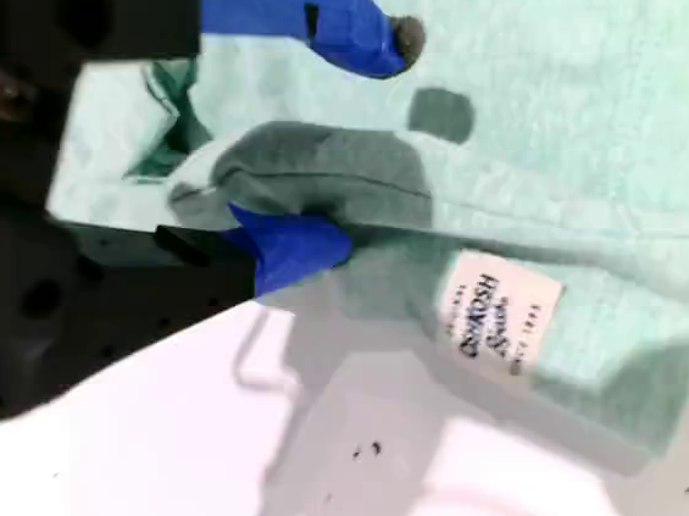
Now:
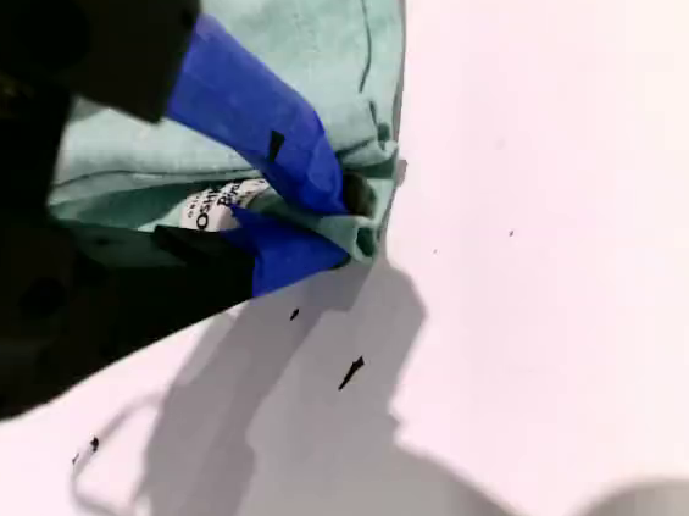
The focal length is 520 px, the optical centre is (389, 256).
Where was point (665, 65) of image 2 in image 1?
out of view
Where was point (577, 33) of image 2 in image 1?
out of view
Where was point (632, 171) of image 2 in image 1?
out of view
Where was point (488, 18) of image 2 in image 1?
out of view
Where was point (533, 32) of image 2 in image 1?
out of view
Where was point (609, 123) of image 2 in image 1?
out of view
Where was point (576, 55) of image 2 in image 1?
out of view
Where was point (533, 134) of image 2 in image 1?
out of view
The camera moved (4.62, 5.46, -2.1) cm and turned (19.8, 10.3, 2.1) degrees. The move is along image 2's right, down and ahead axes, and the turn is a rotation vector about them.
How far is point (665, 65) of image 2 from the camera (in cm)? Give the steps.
In image 1: out of view, so can't triangulate
Depth by eye ≈ 9.2 cm
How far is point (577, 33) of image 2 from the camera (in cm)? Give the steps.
In image 1: out of view, so can't triangulate
Depth by eye ≈ 9.9 cm
